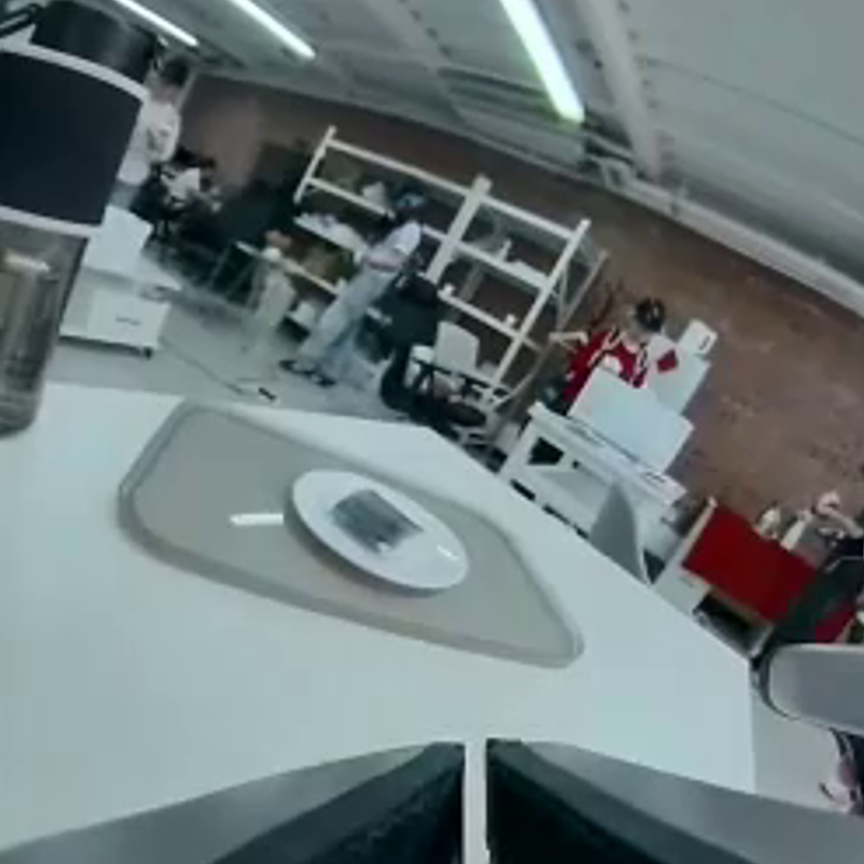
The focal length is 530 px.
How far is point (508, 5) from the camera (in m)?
2.215
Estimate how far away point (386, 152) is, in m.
4.703
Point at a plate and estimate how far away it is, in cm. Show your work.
Location: (428, 557)
Edges: (287, 489), (463, 576)
Span in pixels = √((463 − 287)² + (576 − 489)²) = 196 px
Physical span ≈ 15.7 cm
Distance = focal length × physical span / span in pixels = 530 × 15.7 / 196 = 42.5 cm
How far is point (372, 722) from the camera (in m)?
0.255
